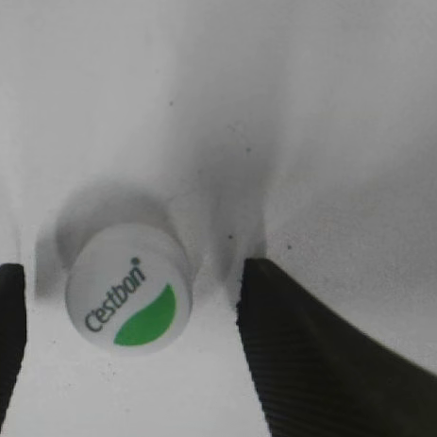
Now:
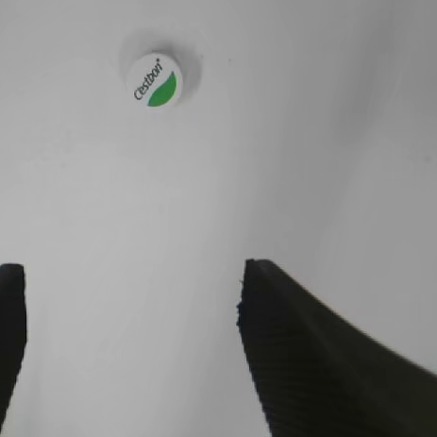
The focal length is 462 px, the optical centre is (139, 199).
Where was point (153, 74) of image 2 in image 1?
[125, 287]
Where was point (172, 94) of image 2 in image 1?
[169, 323]
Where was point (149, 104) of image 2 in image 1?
[117, 341]
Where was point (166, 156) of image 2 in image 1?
[155, 403]
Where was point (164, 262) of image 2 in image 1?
out of view
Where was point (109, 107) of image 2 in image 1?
[38, 314]
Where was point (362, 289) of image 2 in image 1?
out of view
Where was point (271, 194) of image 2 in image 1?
out of view
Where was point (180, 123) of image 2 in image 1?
[185, 352]
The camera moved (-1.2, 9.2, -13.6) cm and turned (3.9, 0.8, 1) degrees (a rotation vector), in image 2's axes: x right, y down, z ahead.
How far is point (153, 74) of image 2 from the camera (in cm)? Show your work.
Same point in image 1: (125, 287)
Lens distortion: small
Corrected for the turn = (125, 287) rotated by (-3.9, -0.8, -1) degrees = (120, 320)
Disparity in y = 320 - 74 = 246 px
Pixels from centre = 320 - 199 = 121 px
Depth = (focal length * move down - pixels from centre * move ahead) / disparity = (462 * 9.2 - 121 * (-13.6)) / 246 = (4250.4 - (-1645.6)) / 246 = 5896 / 246 = 24.0 cm
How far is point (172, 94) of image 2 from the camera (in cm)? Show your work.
Same point in image 1: (169, 323)
Lens distortion: small
Corrected for the turn = (169, 323) rotated by (-3.9, -0.8, -1) degrees = (166, 357)
Disparity in y = 357 - 94 = 263 px
Pixels from centre = 357 - 199 = 158 px
Depth = (focal length * move down - pixels from centre * move ahead) / disparity = (462 * 9.2 - 158 * (-13.6)) / 263 = (4250.4 - (-2148.8)) / 263 = 6399.2 / 263 = 24.3 cm
